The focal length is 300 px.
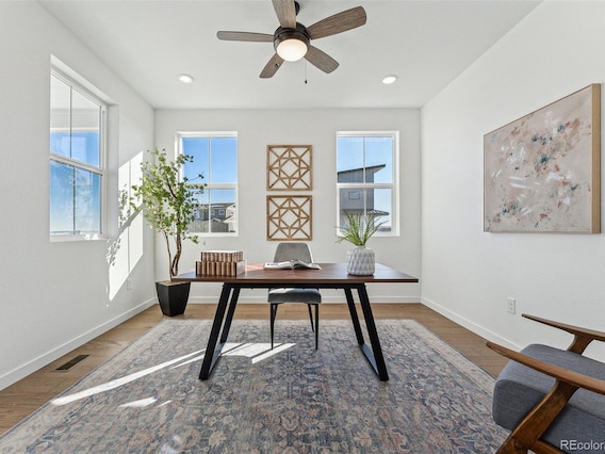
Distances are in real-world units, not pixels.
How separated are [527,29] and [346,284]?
7.74 feet

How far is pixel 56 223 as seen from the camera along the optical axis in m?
2.33

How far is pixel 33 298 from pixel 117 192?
1.38m

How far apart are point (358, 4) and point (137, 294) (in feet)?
11.8

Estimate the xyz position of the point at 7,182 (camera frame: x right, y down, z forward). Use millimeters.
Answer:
(-1863, -279, 1785)

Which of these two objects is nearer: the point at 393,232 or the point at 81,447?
the point at 81,447

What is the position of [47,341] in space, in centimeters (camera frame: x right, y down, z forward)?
(-188, 84, 209)

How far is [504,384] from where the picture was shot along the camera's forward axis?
3.47ft

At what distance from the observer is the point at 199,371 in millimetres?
2012

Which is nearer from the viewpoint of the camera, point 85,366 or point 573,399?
point 573,399

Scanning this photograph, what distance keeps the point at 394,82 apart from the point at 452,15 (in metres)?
1.05

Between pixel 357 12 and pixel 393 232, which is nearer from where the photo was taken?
pixel 357 12

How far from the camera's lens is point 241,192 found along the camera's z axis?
3968 mm

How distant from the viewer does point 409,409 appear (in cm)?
164

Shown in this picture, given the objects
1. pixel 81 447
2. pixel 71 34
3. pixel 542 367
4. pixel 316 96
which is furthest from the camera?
pixel 316 96

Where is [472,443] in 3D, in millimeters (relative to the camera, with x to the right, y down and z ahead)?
(773, 991, 1393)

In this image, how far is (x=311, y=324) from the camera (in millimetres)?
2876

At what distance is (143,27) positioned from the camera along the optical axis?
7.53 ft

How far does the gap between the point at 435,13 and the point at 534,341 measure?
2.53 meters

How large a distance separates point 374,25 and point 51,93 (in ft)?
8.65

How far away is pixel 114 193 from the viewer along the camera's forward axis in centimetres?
303

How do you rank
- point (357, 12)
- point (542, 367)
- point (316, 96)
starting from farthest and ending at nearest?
point (316, 96), point (357, 12), point (542, 367)

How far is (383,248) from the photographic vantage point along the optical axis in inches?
160
